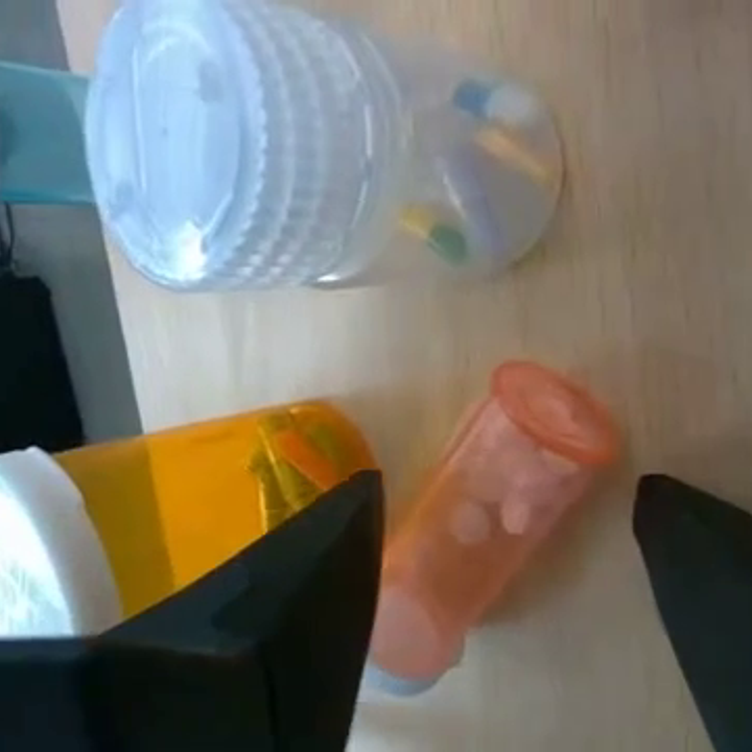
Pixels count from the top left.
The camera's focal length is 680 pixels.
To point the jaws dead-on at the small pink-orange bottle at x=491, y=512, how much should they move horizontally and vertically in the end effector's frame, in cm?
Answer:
Left by 0.4 cm, down by 0.1 cm.
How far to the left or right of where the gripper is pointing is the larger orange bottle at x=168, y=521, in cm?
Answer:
Left by 5.8 cm.
